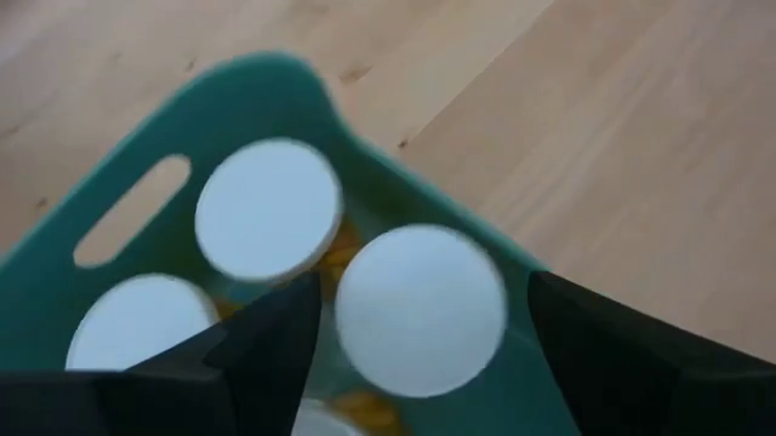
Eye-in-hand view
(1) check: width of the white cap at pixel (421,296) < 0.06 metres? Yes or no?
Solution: Yes
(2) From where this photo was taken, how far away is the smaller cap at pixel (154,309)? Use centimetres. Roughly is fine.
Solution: About 10 centimetres
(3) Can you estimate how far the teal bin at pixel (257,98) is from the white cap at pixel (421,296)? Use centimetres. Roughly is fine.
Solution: About 8 centimetres
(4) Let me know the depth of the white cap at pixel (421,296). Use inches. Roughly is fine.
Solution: About 4 inches
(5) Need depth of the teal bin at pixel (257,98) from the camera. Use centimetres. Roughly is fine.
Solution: About 13 centimetres
